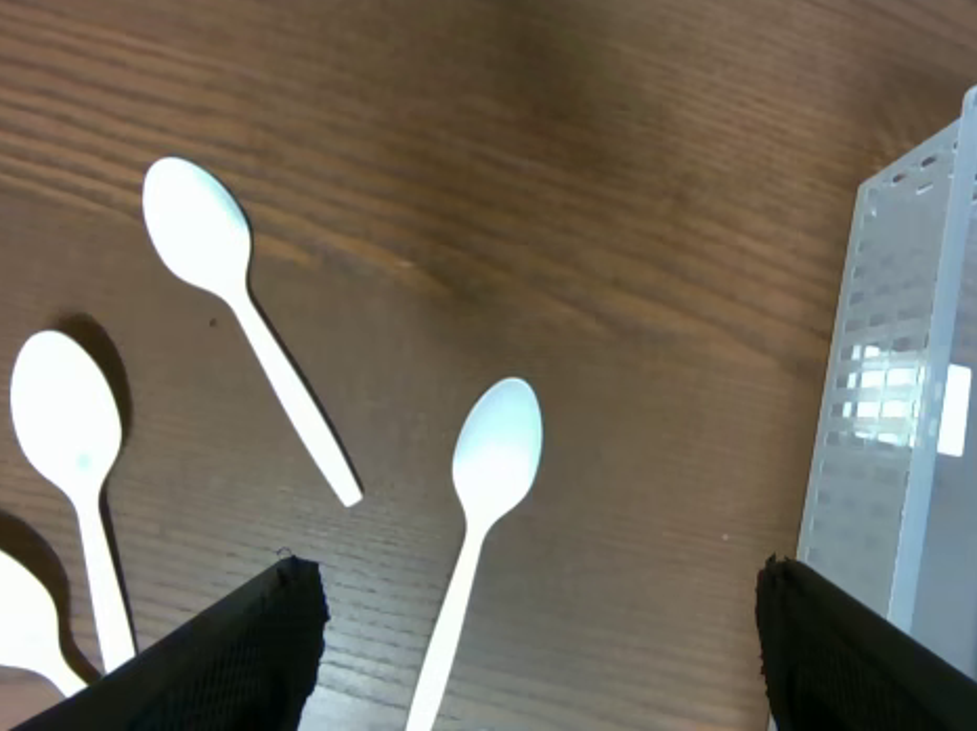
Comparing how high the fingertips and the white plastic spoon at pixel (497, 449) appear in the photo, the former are lower.
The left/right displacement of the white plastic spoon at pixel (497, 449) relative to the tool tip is 0.015 m left.
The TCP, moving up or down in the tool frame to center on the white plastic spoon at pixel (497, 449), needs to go 0.098 m down.
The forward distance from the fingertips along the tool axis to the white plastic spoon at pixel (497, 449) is 0.182 m.
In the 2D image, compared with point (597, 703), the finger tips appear higher.
